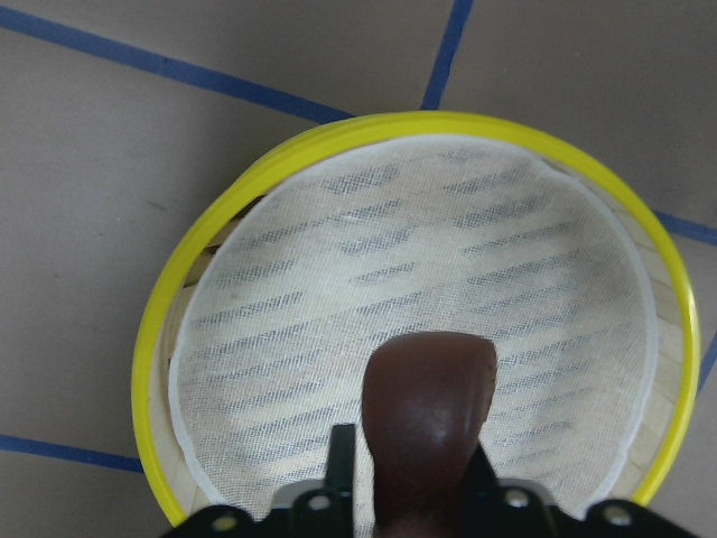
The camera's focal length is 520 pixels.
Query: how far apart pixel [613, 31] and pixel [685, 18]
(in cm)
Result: Approximately 4.3cm.
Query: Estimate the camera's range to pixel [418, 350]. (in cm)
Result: Roughly 14.0cm.
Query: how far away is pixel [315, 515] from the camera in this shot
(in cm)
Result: That's 10.9cm.
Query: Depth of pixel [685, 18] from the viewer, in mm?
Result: 291mm.
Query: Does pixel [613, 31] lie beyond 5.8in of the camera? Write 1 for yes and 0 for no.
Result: 1
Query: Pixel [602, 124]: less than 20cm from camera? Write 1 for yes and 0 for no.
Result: 0
